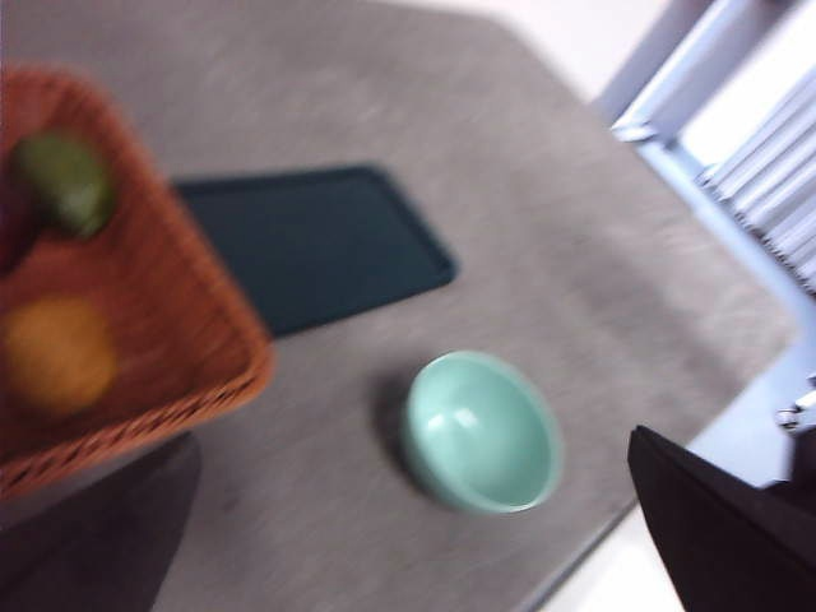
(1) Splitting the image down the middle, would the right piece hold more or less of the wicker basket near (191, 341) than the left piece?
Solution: less
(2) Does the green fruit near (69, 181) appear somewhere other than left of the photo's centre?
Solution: no
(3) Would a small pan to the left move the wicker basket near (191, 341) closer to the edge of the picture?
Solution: no
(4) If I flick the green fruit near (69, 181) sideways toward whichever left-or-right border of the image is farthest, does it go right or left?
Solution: right
